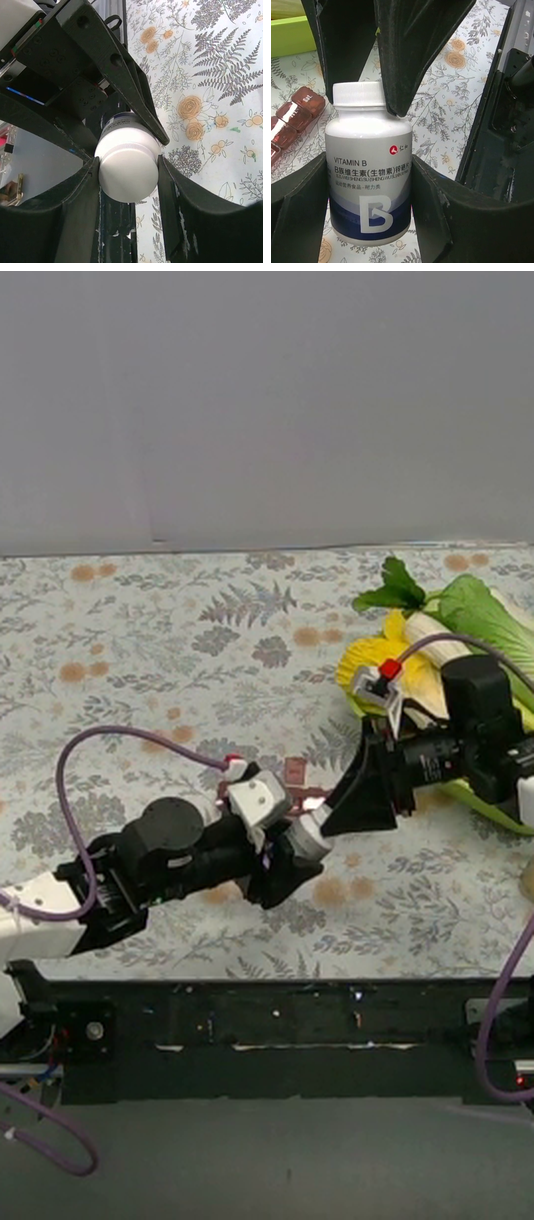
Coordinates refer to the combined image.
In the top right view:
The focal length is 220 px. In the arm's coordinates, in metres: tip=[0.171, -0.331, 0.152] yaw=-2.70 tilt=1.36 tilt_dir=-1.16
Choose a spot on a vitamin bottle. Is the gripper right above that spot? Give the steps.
Vitamin bottle: at (368, 180)
Spot straight below the gripper: (369, 158)
Error right in the picture ≈ -0.006 m
Error up in the picture ≈ -0.026 m
Picture right, in the arm's axes = (cos(yaw), sin(yaw)) = (cos(-2.70), sin(-2.70)) = (-0.904, -0.427)
Picture up, in the arm's axes = (-sin(yaw), cos(yaw)) = (0.427, -0.904)
Move = error right * picture right + error up * picture up = -0.006 * (-0.904, -0.427) + (-0.026) * (0.427, -0.904) = (-0.006, 0.026) m
Goal = tip + move = (0.171, -0.331) + (-0.006, 0.026) = (0.165, -0.305) m
Distance to move = sqrt((-0.006)^2 + 0.026^2) = 0.027 m
Lined up (within 0.02 m)? 0.027 >= 0.02, so no
